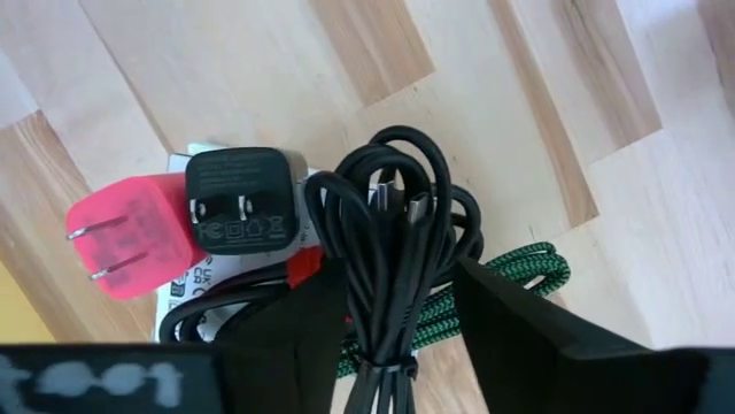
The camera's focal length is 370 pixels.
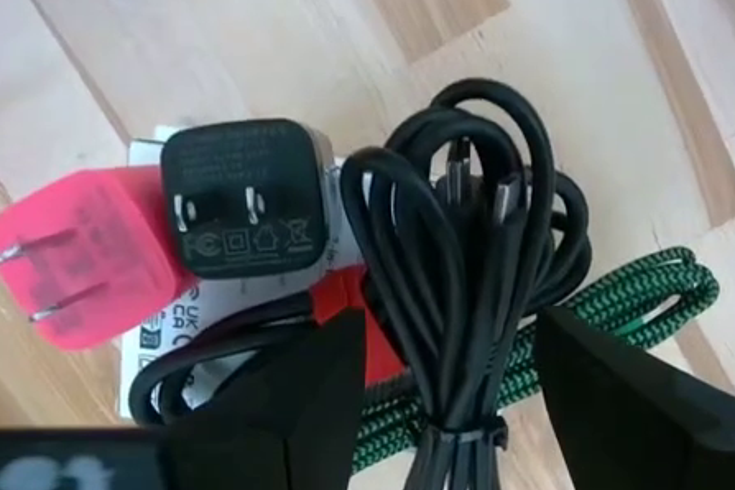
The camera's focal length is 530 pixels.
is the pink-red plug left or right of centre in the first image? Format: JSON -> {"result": "left"}
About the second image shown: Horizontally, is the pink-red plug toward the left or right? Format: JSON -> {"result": "left"}
